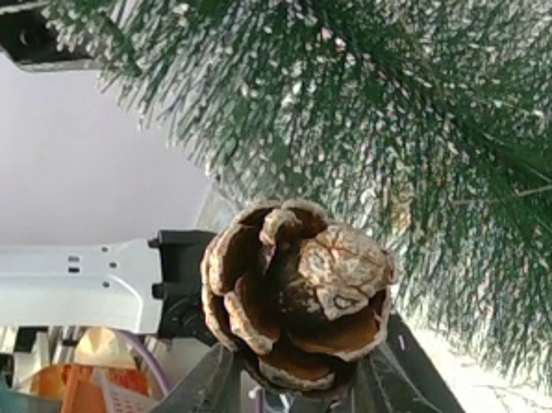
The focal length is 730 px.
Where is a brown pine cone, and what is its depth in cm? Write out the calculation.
Position in the image: (297, 284)
Edge pixels: (223, 231), (365, 353)
Span in pixels = √((365 - 223)² + (353 - 231)²) = 187 px
Real span ≈ 3.3 cm
Depth = focal length × real span / span in pixels = 730 × 3.3 / 187 = 12.9 cm
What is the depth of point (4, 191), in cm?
82.4
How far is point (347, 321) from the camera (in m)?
0.130
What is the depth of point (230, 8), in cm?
16.7
